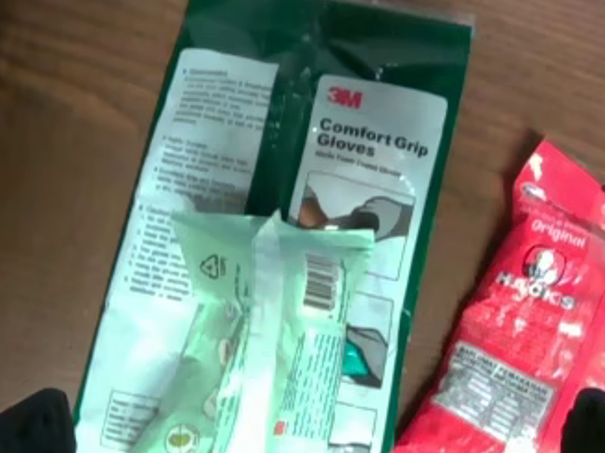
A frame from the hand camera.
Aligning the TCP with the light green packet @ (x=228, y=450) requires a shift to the left.
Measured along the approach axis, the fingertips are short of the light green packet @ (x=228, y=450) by 85 mm.
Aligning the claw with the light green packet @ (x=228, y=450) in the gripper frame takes 30 mm to the left and 101 mm down.
